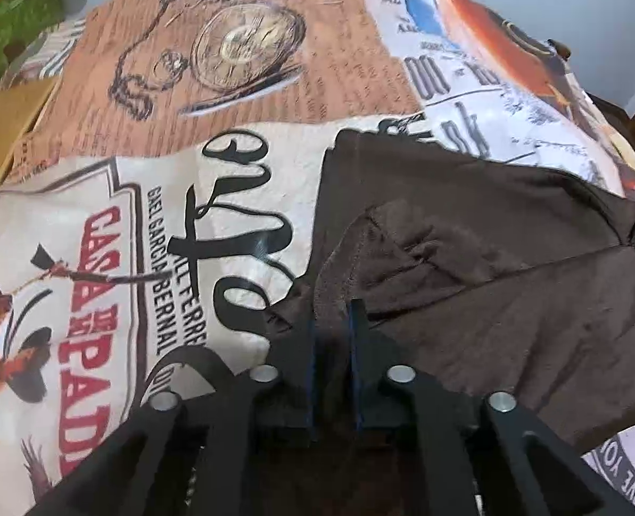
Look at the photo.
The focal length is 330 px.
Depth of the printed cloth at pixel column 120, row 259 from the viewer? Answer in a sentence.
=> The camera sees the printed cloth at pixel column 120, row 259 at a depth of 0.199 meters.
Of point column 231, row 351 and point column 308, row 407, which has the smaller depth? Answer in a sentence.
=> Of point column 231, row 351 and point column 308, row 407, the lower depth value goes to point column 308, row 407.
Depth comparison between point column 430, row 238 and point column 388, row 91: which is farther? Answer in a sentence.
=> Comparing point column 430, row 238 with point column 388, row 91, the object at greater depth is point column 388, row 91.
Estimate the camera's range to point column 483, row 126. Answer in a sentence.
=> From the viewpoint of this photo, point column 483, row 126 is 0.217 meters away.
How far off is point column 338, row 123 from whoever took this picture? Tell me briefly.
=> Point column 338, row 123 sits 0.238 meters from the camera.
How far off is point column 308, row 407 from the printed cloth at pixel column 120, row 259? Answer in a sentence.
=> The Euclidean distance from the printed cloth at pixel column 120, row 259 to point column 308, row 407 measures 0.189 meters.
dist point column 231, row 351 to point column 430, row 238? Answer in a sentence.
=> The segment joining point column 231, row 351 and point column 430, row 238 has a length of 0.100 meters.
